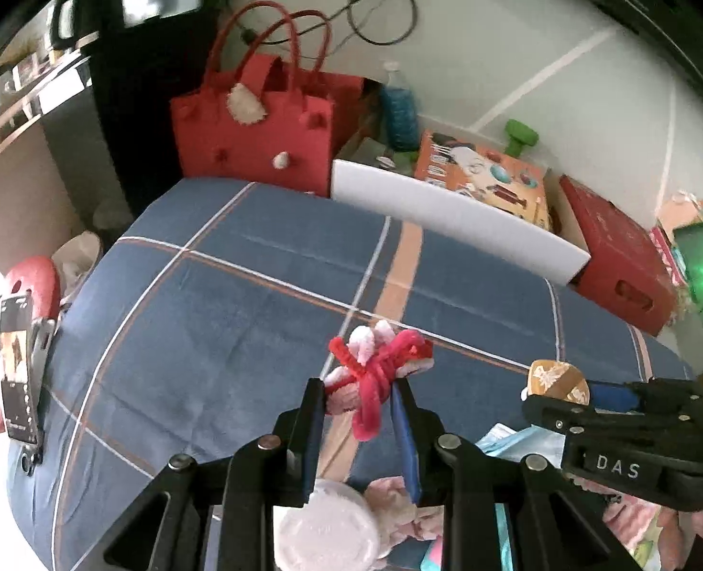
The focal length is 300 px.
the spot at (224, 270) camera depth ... 29 centimetres
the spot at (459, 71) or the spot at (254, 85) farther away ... the spot at (459, 71)
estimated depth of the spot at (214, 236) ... 32 centimetres
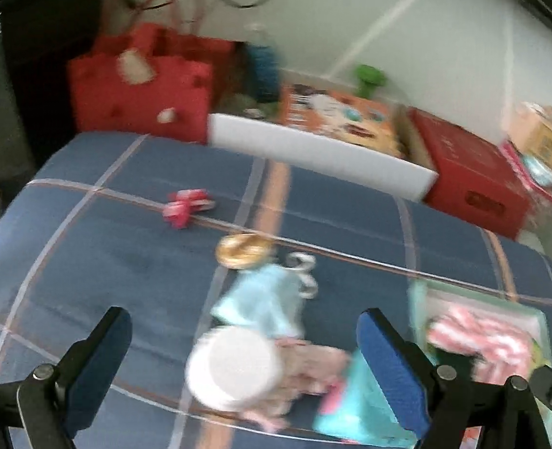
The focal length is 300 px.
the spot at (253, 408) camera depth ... 21 centimetres
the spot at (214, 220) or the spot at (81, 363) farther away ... the spot at (214, 220)
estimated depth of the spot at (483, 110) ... 66 centimetres
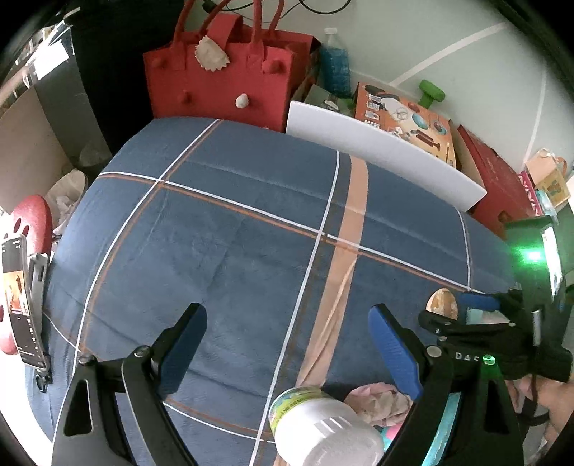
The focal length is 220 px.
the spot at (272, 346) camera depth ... 18 centimetres
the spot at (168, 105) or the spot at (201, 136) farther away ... the spot at (168, 105)
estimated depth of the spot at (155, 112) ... 34 centimetres
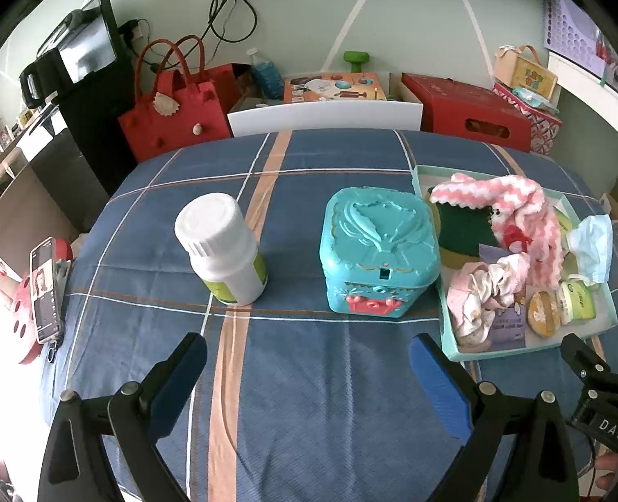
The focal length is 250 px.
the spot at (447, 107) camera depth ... 45 centimetres
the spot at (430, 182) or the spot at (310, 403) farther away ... the spot at (430, 182)
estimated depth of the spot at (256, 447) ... 15 centimetres
